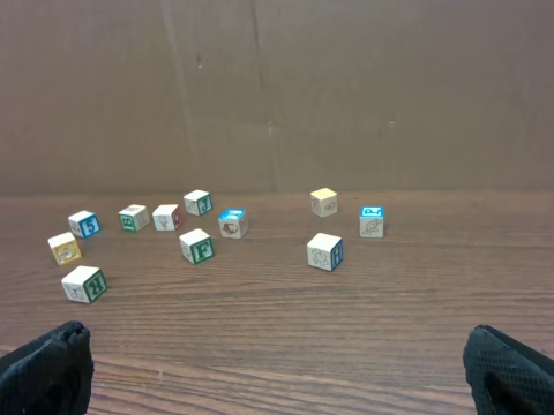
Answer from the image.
> Depth of the point at (549, 277) from the viewer, in metres?
0.373 metres
> The point at (223, 354) and the point at (227, 115): which of them is farther from the lens?
The point at (227, 115)
> In terms of distance to the camera, which is greater: the point at (450, 200) or the point at (440, 264)?
The point at (450, 200)
